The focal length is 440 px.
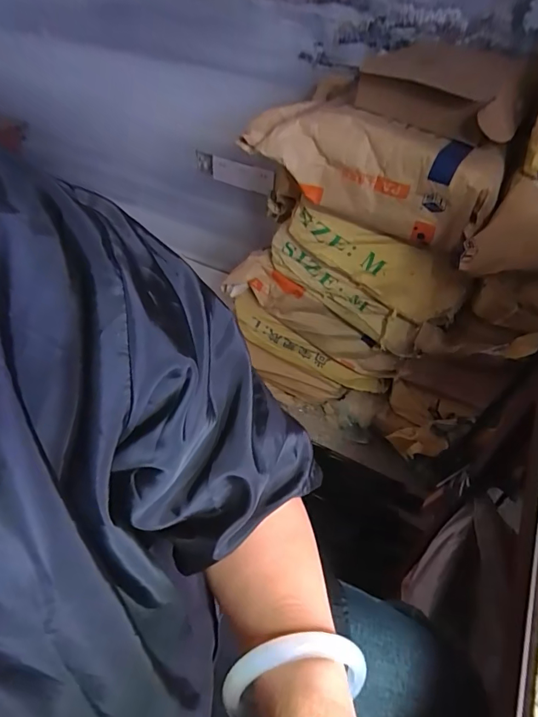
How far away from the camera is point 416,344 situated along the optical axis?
3.334 feet

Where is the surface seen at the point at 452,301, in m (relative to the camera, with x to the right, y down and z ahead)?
(0.403, -0.125, 0.963)

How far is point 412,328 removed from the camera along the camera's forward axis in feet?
3.448

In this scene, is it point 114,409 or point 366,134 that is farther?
point 366,134

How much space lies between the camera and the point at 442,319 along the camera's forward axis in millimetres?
993

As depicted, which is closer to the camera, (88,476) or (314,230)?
(88,476)

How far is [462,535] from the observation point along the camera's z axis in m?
0.730

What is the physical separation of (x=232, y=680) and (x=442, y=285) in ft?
3.006

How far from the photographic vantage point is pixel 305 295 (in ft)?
4.039

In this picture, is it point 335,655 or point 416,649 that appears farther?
point 416,649

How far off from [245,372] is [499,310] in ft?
2.792

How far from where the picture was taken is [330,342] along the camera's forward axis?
129.4cm

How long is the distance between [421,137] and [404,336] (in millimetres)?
444

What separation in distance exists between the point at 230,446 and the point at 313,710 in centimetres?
12.0

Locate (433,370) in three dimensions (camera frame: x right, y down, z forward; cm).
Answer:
(43.0, 3.1, 114.3)

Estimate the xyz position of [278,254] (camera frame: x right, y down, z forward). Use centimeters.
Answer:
(2.7, -29.2, 122.4)

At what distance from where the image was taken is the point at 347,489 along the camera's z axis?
49.06 inches

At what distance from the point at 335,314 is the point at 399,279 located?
23.7 cm

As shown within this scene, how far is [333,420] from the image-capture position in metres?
1.407

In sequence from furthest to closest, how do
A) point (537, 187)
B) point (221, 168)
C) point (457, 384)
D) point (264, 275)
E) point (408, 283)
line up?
point (221, 168)
point (264, 275)
point (457, 384)
point (408, 283)
point (537, 187)

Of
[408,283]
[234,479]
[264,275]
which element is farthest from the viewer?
[264,275]

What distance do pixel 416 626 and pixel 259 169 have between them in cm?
154.0

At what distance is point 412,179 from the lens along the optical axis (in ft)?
2.855
